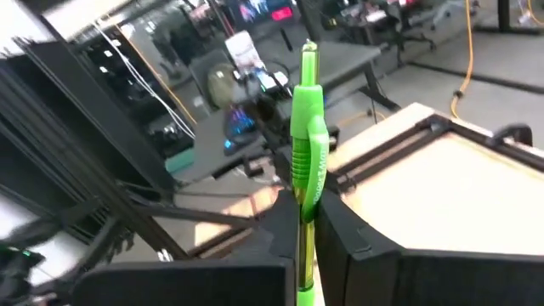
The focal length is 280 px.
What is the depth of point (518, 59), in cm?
219.7
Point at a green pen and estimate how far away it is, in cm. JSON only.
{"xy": [308, 127], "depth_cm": 8.9}
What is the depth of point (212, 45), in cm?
333.8
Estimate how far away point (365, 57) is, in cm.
93.5
